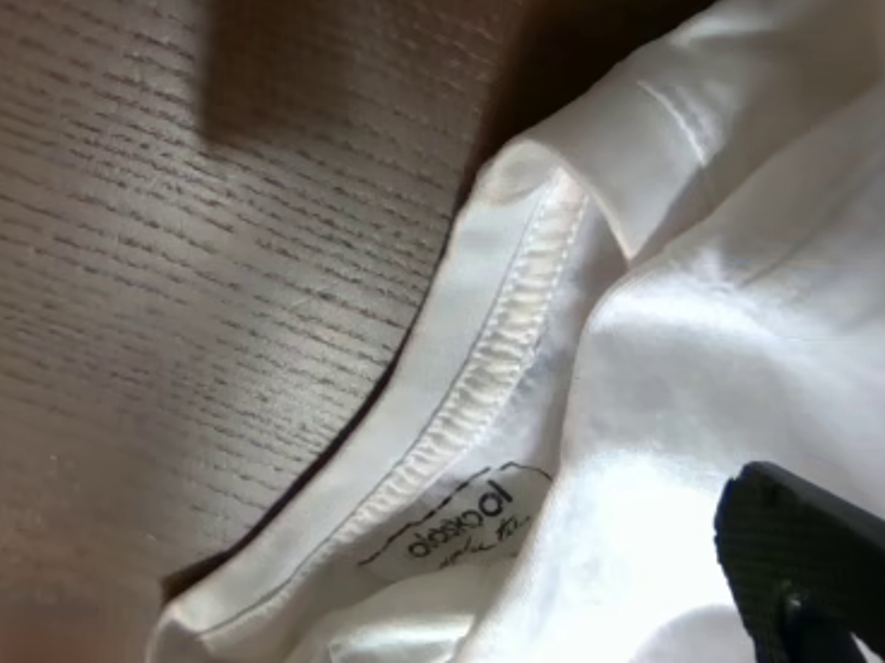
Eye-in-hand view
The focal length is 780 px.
Input: Horizontal centring check: should the creased T-shirt seen at (777, 270) move left or right, with the camera held still?
Output: left
Input: Taking the creased T-shirt seen at (777, 270) as the fixed target, in which direction, right or left, must the label travel within the frame?
Output: right
Input: Should the gripper go up or down in the frame to retreat from the creased T-shirt seen at (777, 270)?
Output: down
